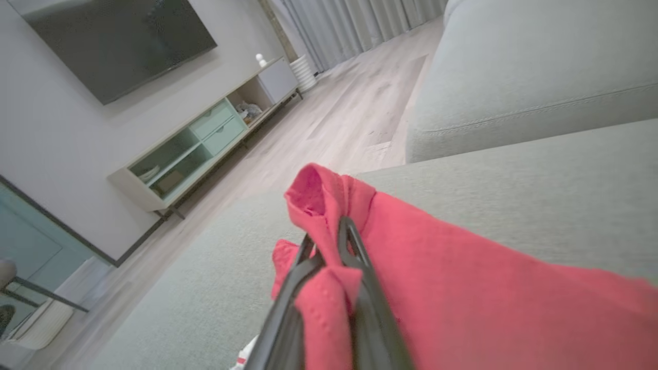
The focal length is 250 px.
- I'm wondering how far the surface at (274, 41) is from the surface at (299, 50). I need it in meters. Tell me briefly.
- I get 0.36 m.
- Which one is more in the foreground, the surface at (184, 297) or the surface at (299, 50)? Tell me briefly.
- The surface at (184, 297) is closest.
- Straight-line distance, the surface at (420, 14) to the surface at (156, 343)? I need it in meters. Tell me briefly.
- Close to 3.62 m.
- nearer the camera? the surface at (156, 343) or the surface at (420, 14)
Tell me briefly.
- Closer: the surface at (156, 343)
- Guess how far the surface at (274, 41) is from the lens. I need it in meters. Tell me briefly.
- Close to 3.01 m.
- Is it more than 5 m from the camera to the surface at (181, 79)?
- No
- How far do you reckon the surface at (184, 297) is from the surface at (86, 118)? I need it in meters. Tell me briefly.
- Estimated: 2.05 m.
- Estimate the distance from the camera to the surface at (86, 118). I need it in meters. Tell me briefly.
- Approximately 1.63 m.
